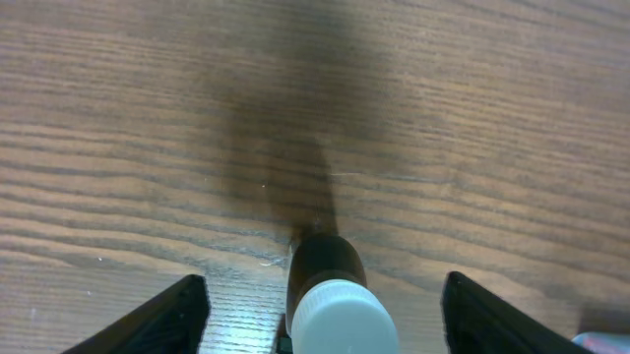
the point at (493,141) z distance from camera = 0.216 meters
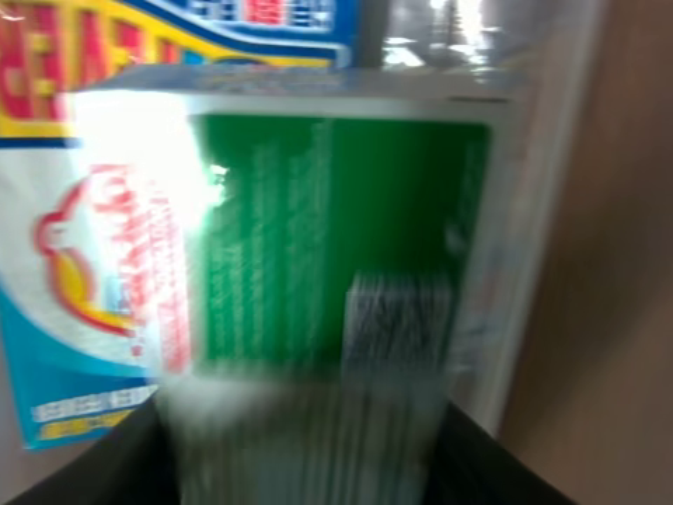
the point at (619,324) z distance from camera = 0.279 meters
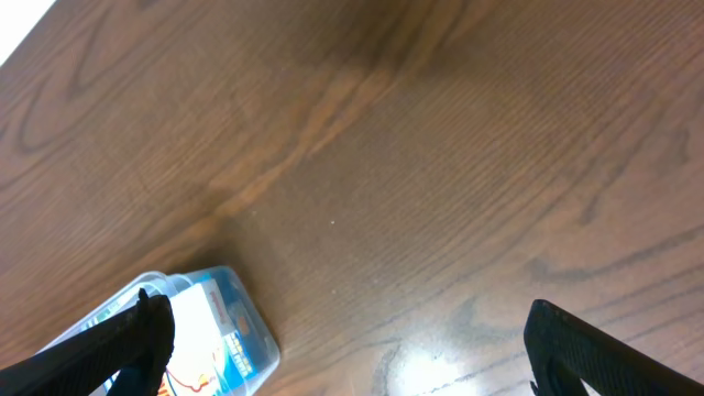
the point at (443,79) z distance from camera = 0.295 meters
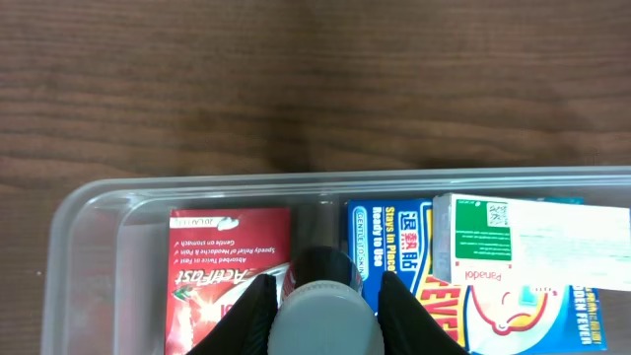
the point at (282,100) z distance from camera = 0.234 meters
